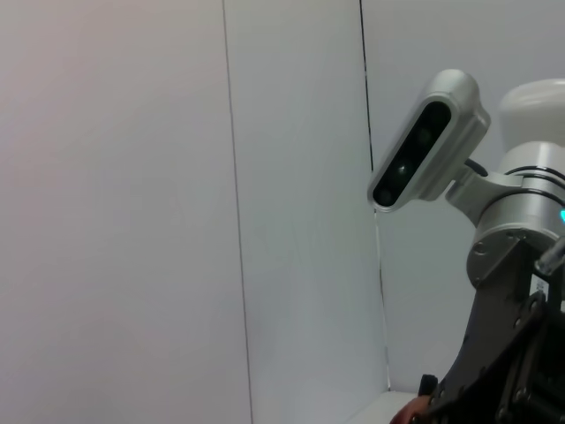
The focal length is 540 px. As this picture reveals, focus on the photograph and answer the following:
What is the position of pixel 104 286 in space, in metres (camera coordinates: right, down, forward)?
(-0.144, 0.061, 0.453)

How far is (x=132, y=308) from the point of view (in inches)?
18.79

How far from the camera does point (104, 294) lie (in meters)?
0.453

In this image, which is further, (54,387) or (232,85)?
(232,85)

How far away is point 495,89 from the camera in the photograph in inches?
31.65

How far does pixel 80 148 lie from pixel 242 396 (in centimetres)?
32.5

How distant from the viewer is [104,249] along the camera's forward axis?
45.5 centimetres

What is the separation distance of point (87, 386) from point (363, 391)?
52.9 centimetres

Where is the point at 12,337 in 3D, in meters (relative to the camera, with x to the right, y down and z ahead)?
(-0.189, 0.088, 0.388)

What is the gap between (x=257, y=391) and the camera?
624 mm

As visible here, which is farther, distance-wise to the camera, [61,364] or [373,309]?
[373,309]

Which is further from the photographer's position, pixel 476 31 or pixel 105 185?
pixel 476 31

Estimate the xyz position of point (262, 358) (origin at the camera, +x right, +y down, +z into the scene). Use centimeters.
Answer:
(-1.7, 17.0, 63.5)

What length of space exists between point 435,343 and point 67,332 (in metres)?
0.661

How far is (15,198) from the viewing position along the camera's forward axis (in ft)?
1.295

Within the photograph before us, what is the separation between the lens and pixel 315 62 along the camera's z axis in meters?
0.776

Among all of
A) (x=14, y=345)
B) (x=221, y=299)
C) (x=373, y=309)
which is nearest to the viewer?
(x=14, y=345)

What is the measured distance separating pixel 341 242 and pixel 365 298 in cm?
12.5

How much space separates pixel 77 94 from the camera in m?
0.442

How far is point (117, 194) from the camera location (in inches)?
18.48

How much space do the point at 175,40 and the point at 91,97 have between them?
0.414 feet

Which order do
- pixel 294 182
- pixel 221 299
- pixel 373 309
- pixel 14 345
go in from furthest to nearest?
1. pixel 373 309
2. pixel 294 182
3. pixel 221 299
4. pixel 14 345

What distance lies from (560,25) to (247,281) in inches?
22.25
